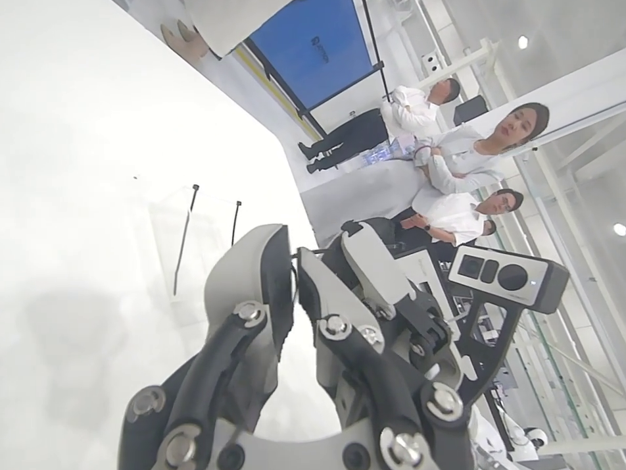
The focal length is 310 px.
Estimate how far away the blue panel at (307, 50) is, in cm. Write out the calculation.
Actual span ≈ 74.8 cm
Edge pixels: (275, 70), (358, 21)
Span in pixels = √((358 − 275)² + (70 − 21)²) = 96 px
Depth = focal length × actual span / span in pixels = 310 × 74.8 / 96 = 241.5 cm
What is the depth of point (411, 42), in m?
3.398
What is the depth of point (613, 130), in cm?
266.2
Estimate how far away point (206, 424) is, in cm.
6.4
